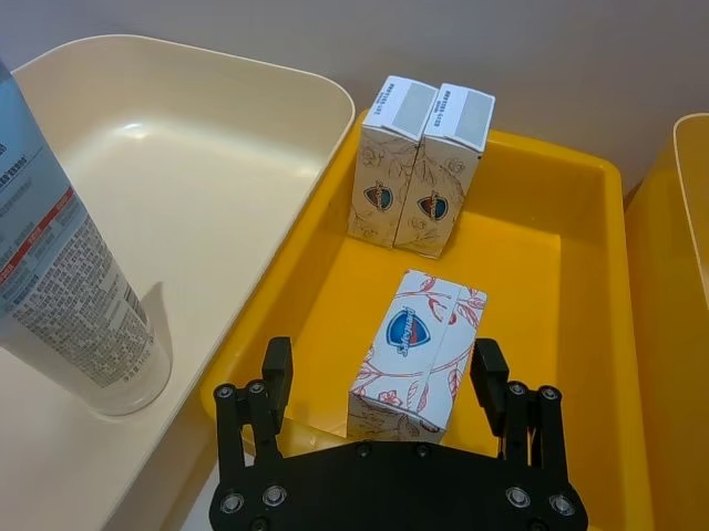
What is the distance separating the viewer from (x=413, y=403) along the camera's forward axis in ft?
0.48

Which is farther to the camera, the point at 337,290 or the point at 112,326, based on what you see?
the point at 337,290

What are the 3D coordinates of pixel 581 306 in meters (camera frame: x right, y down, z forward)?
(0.135, 0.025, 0.261)

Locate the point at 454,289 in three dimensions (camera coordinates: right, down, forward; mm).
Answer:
(40, 10, 176)

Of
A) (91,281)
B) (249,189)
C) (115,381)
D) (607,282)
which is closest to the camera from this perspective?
(91,281)

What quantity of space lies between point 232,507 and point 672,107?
31.4cm

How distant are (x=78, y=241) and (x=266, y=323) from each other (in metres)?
0.09

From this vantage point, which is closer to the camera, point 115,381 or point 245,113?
point 115,381

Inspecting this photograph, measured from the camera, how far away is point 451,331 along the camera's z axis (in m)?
0.16

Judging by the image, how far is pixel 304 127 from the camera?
358 mm

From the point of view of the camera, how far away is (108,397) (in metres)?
0.22

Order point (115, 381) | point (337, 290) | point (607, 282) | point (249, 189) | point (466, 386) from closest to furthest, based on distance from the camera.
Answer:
point (115, 381), point (607, 282), point (466, 386), point (337, 290), point (249, 189)

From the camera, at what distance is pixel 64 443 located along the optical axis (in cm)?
23.0

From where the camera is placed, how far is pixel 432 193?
27.1 centimetres

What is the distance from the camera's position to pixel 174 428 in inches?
6.59

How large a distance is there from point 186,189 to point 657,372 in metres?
0.34

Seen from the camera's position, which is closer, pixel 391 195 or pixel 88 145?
pixel 391 195

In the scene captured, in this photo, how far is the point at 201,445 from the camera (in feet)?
0.68

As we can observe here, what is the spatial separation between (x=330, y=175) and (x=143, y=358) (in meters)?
0.15

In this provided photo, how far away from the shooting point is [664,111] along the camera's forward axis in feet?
0.87

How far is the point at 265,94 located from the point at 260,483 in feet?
1.02

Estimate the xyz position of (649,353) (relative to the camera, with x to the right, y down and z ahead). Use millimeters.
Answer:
(136, 41, 199)

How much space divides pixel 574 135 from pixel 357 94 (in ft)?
0.52
